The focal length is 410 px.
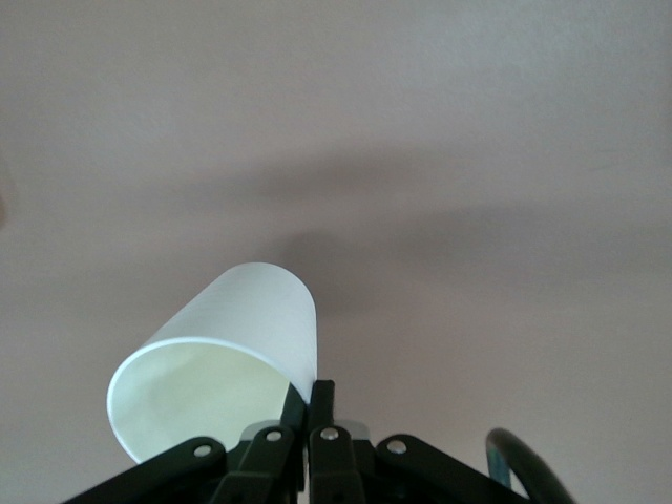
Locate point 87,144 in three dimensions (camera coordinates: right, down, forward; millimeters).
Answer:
(-209, -91, 336)

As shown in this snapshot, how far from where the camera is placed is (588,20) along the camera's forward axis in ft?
0.81

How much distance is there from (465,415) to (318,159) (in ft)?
0.83

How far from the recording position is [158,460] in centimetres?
10.5

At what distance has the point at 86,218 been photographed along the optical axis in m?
0.36

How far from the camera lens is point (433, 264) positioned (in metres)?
0.32

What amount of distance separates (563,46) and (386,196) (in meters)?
0.15

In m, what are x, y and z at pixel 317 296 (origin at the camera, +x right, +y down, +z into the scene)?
(-0.018, 0.036, 0.344)

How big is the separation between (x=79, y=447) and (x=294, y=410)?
0.46 m

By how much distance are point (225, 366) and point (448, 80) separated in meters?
0.23

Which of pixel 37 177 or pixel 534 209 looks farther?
pixel 37 177

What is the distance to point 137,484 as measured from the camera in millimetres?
96

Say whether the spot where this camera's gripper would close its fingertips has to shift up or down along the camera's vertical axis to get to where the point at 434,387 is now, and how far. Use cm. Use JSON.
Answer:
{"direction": "down", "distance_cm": 5.7}

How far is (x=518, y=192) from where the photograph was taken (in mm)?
288

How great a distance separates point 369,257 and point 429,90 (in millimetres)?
130

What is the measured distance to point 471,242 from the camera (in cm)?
30.6

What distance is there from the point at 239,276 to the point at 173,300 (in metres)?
0.22

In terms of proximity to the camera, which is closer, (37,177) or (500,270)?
(500,270)

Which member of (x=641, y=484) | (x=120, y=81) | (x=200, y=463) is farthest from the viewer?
(x=641, y=484)

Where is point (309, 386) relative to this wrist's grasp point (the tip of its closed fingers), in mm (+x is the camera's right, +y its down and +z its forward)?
(0, -11, -14)

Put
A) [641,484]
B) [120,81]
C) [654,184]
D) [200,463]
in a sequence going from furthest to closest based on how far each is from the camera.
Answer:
[641,484] > [120,81] > [654,184] > [200,463]

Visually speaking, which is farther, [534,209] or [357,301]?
[357,301]

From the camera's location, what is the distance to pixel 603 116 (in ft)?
0.86

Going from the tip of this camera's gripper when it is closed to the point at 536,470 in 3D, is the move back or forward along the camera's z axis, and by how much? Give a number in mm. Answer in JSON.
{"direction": "back", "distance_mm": 30}

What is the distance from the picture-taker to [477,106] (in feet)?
0.90

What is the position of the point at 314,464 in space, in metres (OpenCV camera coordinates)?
(-0.006, 0.052, 0.100)

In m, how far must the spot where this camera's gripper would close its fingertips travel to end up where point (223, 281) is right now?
0.06
